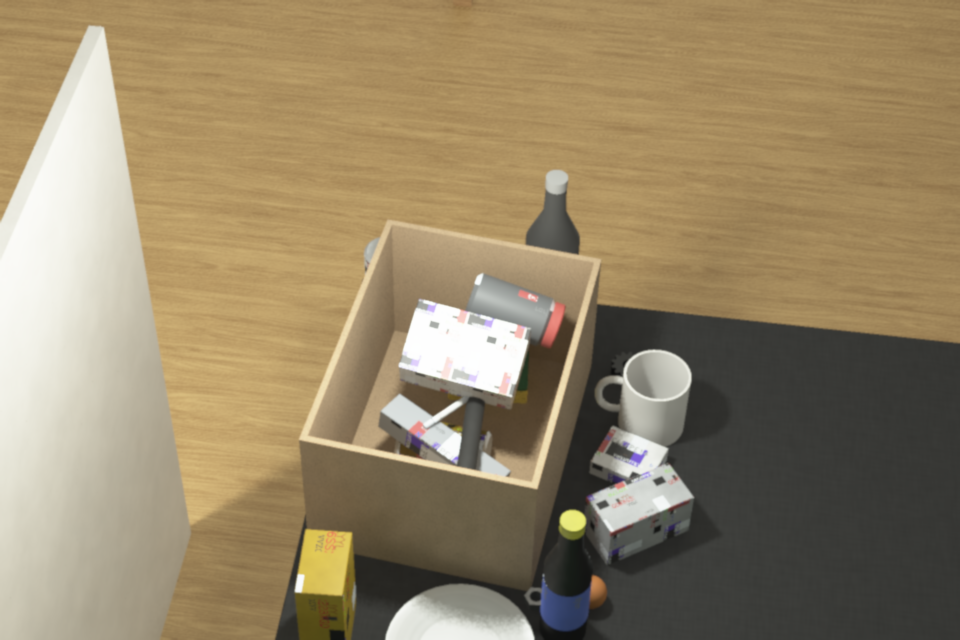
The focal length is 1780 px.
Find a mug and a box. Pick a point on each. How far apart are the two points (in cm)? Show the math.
Mug: at (652, 383), depth ≈ 250.3 cm
Box: at (638, 513), depth ≈ 230.1 cm
Offset across the image ≈ 16.5 cm
Depth offset = 250.3 − 230.1 = 20.2 cm
Straight-line distance = √(offset across the image² + depth offset²) = √(16.5² + 20.2²) = 26.1 cm
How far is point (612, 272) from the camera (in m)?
3.724
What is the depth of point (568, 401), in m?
2.329
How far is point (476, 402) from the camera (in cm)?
236.2
